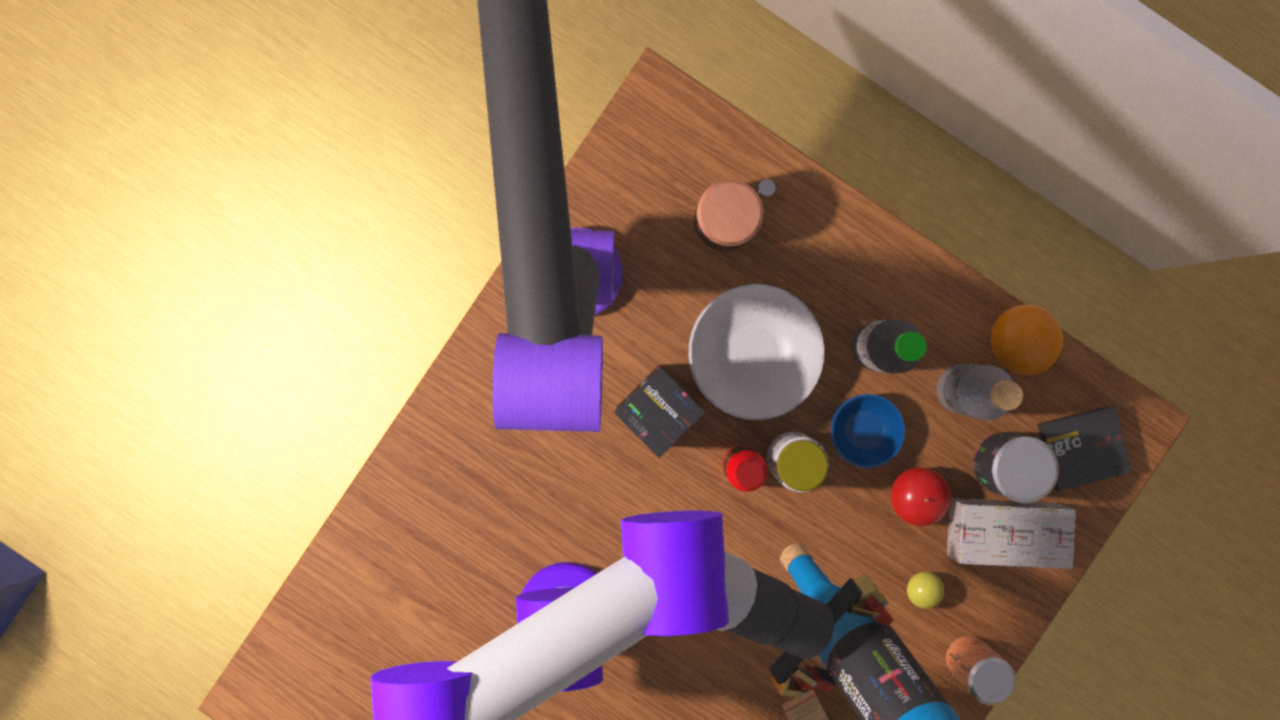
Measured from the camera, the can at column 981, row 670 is 170 centimeters away.
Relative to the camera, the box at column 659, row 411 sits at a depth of 163 centimeters.
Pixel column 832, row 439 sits 180 centimeters from the camera.
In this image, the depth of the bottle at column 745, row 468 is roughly 170 centimeters.
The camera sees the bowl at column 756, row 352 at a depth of 182 centimeters.
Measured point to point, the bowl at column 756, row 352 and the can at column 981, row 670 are 44 centimeters apart.
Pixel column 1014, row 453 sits 172 centimeters from the camera.
